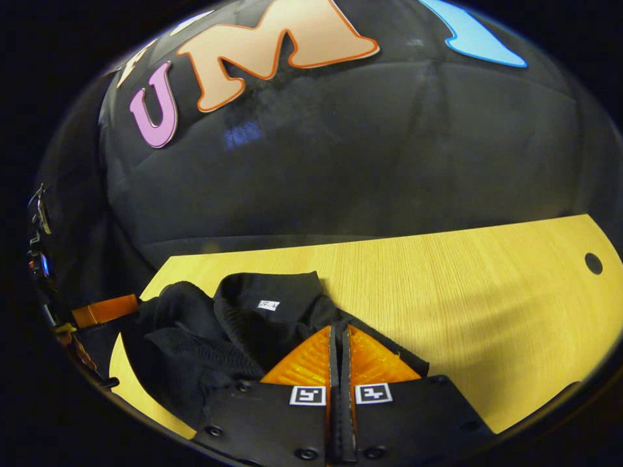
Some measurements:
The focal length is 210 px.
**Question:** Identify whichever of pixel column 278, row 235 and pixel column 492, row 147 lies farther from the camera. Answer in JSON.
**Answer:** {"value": "pixel column 278, row 235"}

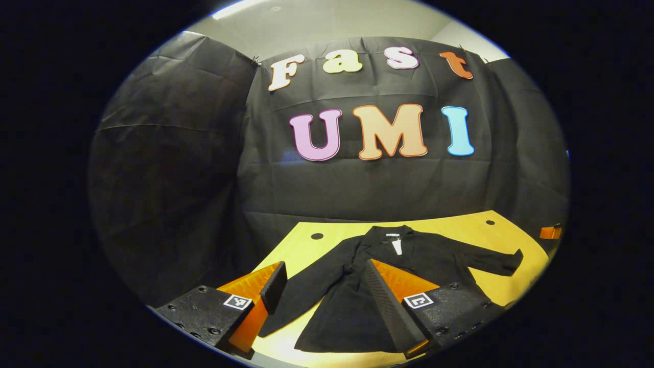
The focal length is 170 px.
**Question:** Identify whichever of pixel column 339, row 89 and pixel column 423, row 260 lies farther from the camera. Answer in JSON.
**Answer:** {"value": "pixel column 339, row 89"}

